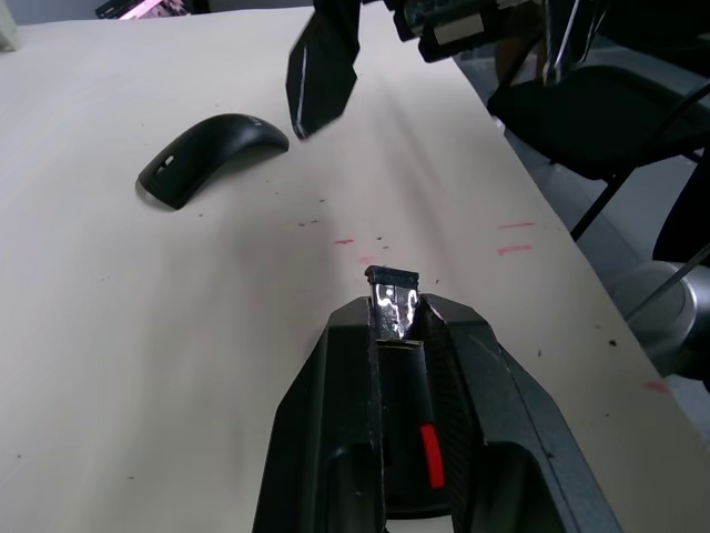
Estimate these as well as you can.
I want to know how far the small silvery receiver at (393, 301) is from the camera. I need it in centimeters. About 10.2 cm.
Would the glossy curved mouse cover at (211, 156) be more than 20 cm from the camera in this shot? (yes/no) Yes.
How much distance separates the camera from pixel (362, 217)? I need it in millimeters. About 281 mm.
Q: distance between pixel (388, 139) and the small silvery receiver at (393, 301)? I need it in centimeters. About 26.7 cm.
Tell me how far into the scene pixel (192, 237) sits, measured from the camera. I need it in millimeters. About 276 mm.
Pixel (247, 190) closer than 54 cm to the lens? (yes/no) Yes.
